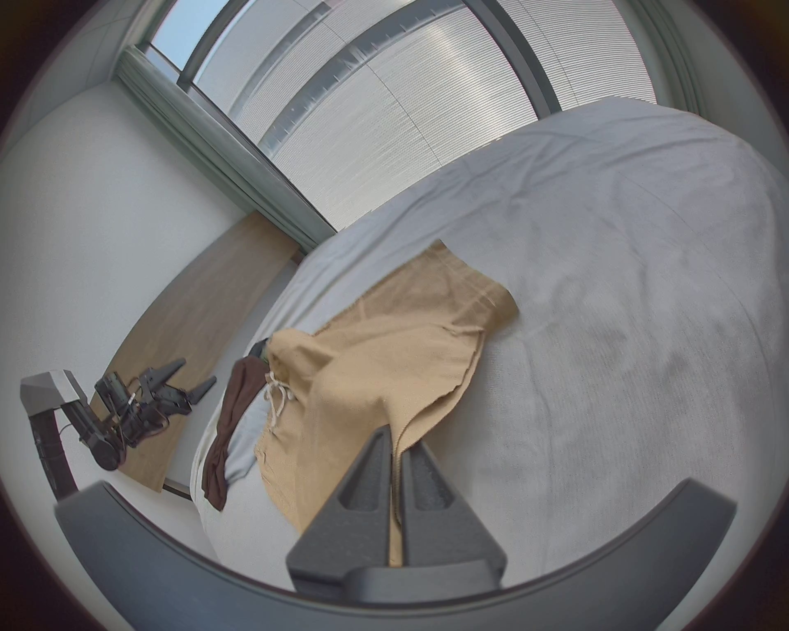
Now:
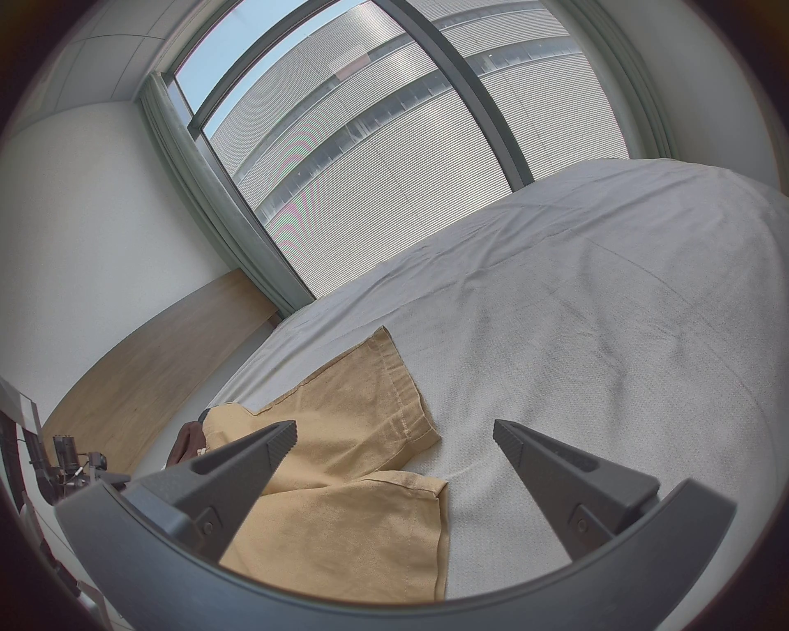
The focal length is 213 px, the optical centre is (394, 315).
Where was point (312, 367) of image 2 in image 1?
[366, 283]
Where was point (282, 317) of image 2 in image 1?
[306, 252]
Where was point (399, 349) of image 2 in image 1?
[458, 256]
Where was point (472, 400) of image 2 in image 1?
[538, 283]
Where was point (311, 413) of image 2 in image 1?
[382, 317]
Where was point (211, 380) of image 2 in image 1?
[247, 321]
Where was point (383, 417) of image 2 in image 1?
[463, 303]
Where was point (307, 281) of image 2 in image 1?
[325, 215]
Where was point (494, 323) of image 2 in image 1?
[544, 230]
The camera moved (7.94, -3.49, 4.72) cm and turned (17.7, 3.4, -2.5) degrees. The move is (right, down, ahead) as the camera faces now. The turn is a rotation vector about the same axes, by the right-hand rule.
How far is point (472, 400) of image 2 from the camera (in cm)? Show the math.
In image 1: (538, 283)
Lens distortion: too large to triangulate
Depth ≈ 16.5 cm
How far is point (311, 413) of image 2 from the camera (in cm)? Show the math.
In image 1: (382, 317)
Lens distortion: too large to triangulate
Depth ≈ 28.2 cm
